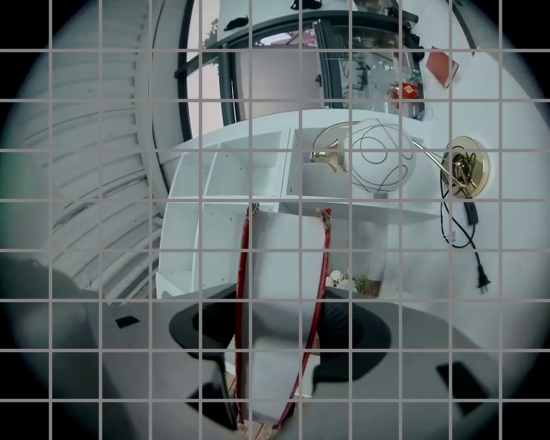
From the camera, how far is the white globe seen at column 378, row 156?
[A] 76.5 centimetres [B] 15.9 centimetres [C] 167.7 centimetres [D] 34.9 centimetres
[B] 15.9 centimetres
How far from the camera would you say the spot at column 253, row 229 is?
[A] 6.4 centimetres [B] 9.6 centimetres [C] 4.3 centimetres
[B] 9.6 centimetres
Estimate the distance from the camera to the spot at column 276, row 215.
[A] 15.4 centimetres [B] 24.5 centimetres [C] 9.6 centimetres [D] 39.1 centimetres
[C] 9.6 centimetres
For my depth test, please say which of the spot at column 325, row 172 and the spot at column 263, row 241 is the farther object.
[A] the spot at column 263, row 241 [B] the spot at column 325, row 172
[B] the spot at column 325, row 172
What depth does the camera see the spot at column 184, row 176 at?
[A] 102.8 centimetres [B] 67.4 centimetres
[B] 67.4 centimetres
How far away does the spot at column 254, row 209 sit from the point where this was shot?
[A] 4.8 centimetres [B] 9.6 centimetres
[B] 9.6 centimetres
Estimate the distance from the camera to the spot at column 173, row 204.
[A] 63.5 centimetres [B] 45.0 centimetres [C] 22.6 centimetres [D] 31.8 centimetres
[A] 63.5 centimetres
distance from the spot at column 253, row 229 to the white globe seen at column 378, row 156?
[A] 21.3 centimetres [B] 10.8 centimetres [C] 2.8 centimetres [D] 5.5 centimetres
[A] 21.3 centimetres
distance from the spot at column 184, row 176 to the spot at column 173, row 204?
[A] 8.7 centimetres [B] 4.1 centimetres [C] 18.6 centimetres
[C] 18.6 centimetres
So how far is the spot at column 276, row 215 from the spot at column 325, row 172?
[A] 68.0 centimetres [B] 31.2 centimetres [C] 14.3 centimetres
[A] 68.0 centimetres
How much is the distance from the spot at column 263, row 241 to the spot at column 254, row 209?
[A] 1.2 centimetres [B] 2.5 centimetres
[B] 2.5 centimetres
